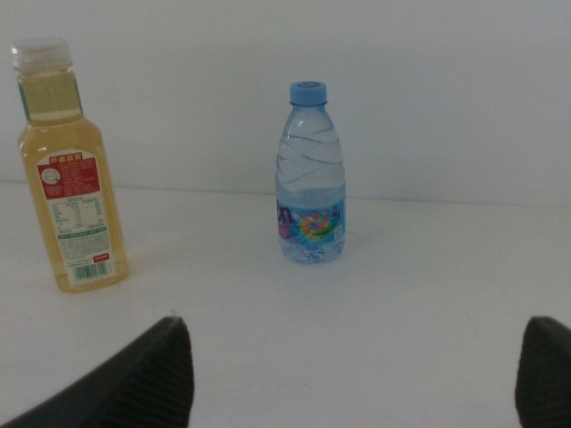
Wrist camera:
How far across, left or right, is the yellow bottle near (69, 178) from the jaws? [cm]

20.8 cm left

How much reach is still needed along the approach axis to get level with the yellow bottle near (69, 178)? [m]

About 0.303 m

